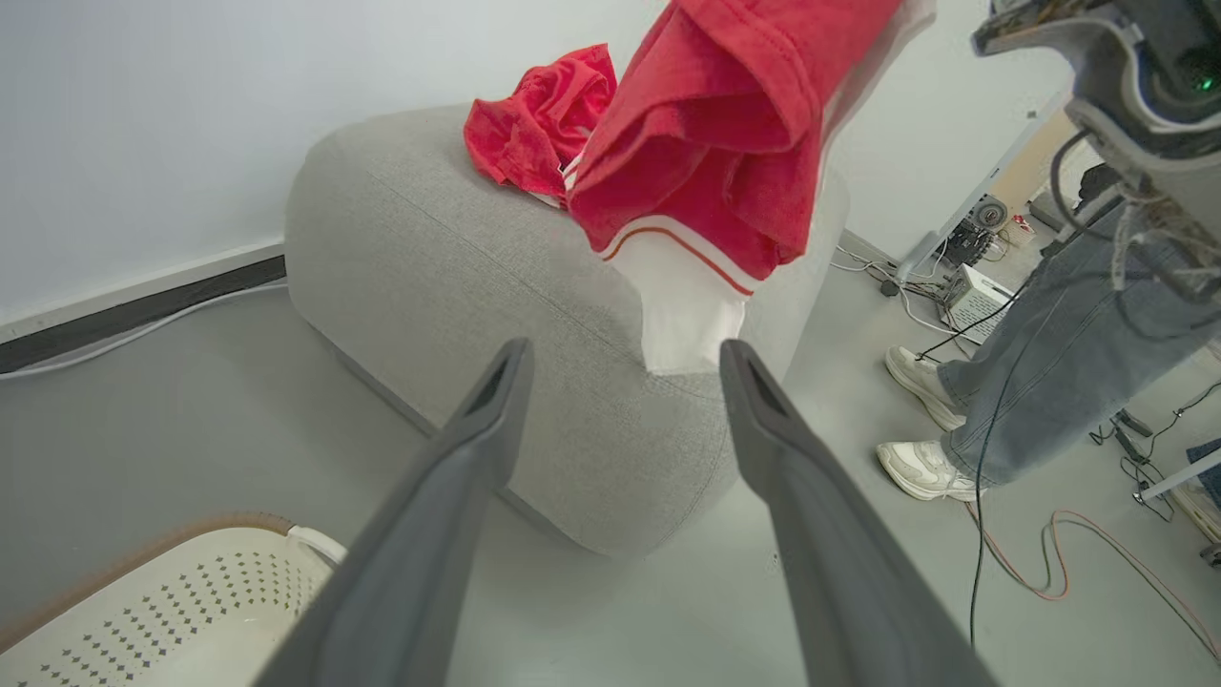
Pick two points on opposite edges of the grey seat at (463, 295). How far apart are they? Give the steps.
Real size ≈ 47.9 cm
Edges: (321, 141), (677, 528)
Size in the image = √((677 − 321)² + (528 − 141)²) = 526 px
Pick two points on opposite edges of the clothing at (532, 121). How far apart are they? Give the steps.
Real size ≈ 13.0 cm
Edges: (502, 185), (565, 55)
Size in the image = √((565 − 502)² + (185 − 55)²) = 144 px
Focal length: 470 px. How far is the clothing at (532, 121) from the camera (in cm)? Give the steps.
Depth = focal length × real size ÷ size in the image = 470 × 13.0 ÷ 144 = 42.4 cm
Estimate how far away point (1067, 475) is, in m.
1.093
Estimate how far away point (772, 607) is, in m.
0.566
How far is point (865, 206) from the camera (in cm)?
154.2
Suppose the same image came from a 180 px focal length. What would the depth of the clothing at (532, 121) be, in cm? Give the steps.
Depth = focal length × real size ÷ size in the image = 180 × 13.0 ÷ 144 = 16.2 cm
